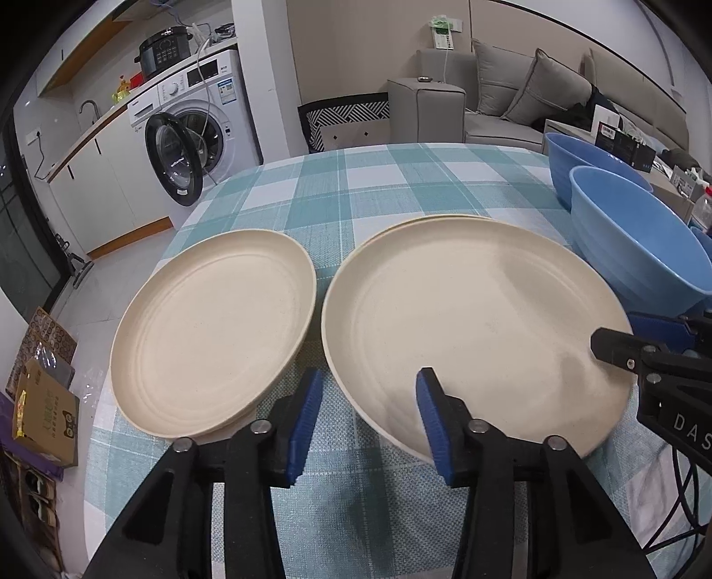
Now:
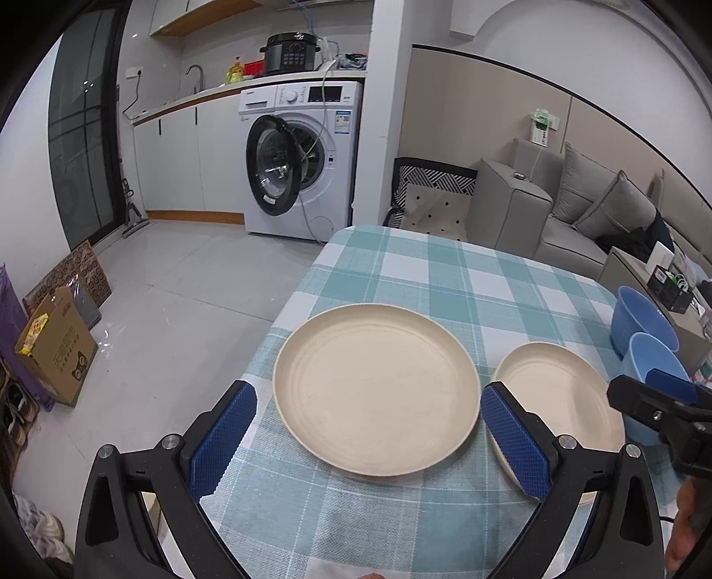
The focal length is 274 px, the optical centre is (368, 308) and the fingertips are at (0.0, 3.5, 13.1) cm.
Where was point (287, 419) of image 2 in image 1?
[118, 399]
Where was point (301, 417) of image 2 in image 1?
[138, 389]
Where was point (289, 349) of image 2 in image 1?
[129, 320]
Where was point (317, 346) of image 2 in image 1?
[161, 304]
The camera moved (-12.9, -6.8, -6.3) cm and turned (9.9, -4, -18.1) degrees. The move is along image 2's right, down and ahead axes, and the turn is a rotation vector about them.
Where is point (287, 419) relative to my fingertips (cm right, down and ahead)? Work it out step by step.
In image 1: (118, 399)
Lens distortion: too large to triangulate
Depth ≈ 20.7 cm
Right of the camera ≈ -6.7 cm
Down from the camera ≈ 9.3 cm
Offset = (right, down, depth) - fingertips = (-6.7, 9.3, 20.7) - (0.0, 3.5, 13.1) = (-6.7, 5.8, 7.6) cm
If I closed now, would that point be between the fingertips? no
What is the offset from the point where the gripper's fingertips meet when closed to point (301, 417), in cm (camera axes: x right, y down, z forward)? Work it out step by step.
In image 1: (138, 389)
Lens distortion: too large to triangulate
Depth ≈ 22.6 cm
Right of the camera ≈ -6.0 cm
Down from the camera ≈ 9.7 cm
Offset = (right, down, depth) - fingertips = (-6.0, 9.7, 22.6) - (0.0, 3.5, 13.1) = (-6.0, 6.2, 9.5) cm
If I closed now, would that point be between the fingertips? no
